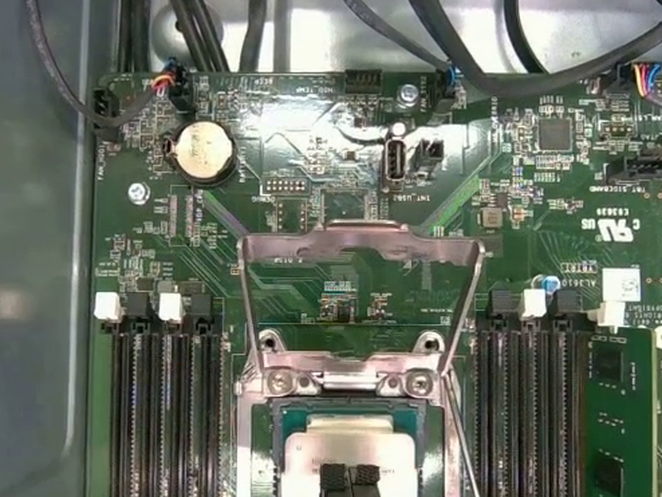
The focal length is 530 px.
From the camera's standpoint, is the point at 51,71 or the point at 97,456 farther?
the point at 97,456

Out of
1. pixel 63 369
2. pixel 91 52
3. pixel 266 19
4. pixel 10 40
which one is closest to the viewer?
pixel 10 40

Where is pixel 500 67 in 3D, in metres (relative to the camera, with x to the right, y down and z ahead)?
(0.064, -0.068, 0.206)

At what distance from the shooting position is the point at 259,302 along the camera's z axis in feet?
0.599

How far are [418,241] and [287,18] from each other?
0.125 m

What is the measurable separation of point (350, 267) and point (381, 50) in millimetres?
86

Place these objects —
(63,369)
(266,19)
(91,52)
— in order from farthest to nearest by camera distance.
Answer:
(266,19) > (91,52) > (63,369)

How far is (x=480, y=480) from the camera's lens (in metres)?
0.175

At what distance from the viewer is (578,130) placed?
191 mm

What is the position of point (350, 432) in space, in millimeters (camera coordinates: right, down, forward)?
(6, 60, 170)

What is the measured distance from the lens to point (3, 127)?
0.456ft

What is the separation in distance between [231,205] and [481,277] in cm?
9.0

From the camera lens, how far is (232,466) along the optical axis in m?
0.175

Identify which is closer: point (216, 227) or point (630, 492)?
point (630, 492)

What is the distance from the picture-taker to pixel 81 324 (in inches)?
6.97

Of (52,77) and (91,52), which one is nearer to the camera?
(52,77)

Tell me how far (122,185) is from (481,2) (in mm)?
151

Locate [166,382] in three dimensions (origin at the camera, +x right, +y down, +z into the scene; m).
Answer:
(-0.056, 0.046, 0.177)

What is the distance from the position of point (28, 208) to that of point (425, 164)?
0.126 m

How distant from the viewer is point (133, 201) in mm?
186

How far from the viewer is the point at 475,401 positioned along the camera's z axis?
178mm

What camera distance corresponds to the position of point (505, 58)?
8.12 inches

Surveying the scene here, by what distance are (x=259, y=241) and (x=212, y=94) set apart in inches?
3.31
